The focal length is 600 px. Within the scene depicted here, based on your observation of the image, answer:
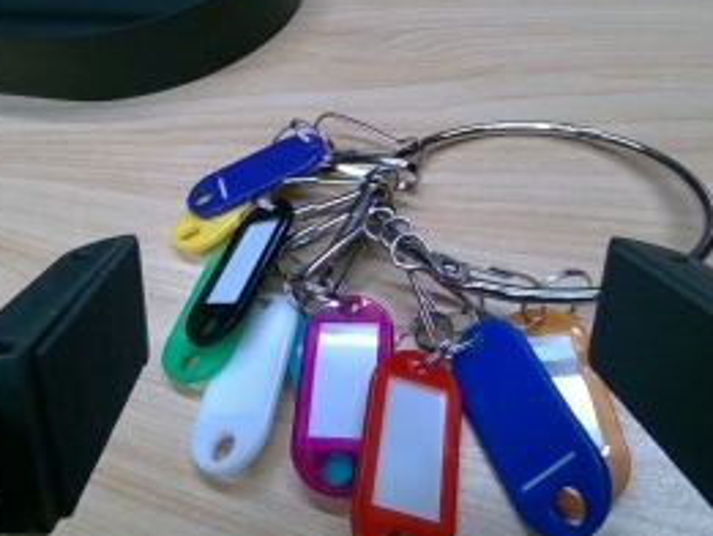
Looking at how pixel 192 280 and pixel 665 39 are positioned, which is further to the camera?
pixel 665 39

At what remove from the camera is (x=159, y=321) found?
163 mm

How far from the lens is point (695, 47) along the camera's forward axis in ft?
0.707

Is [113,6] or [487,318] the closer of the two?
[487,318]

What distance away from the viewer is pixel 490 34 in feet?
0.778

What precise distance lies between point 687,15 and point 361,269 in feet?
0.555

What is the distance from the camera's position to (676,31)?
0.223m

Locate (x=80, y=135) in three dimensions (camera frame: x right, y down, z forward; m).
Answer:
(-0.109, -0.052, 0.226)

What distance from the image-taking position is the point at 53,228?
0.633 ft

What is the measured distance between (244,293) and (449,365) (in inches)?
2.05

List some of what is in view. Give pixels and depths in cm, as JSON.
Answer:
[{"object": "tags", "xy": [356, 373], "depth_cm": 13.8}]

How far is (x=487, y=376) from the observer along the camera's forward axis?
5.19 inches

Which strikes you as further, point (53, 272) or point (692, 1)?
point (692, 1)

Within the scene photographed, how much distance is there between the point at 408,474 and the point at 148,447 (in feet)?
0.204

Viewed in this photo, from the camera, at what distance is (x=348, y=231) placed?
0.160 m

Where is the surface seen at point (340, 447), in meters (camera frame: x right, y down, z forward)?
(-0.004, 0.038, 0.128)

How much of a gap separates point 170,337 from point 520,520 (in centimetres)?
9.4

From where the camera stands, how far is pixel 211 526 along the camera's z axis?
4.98 inches
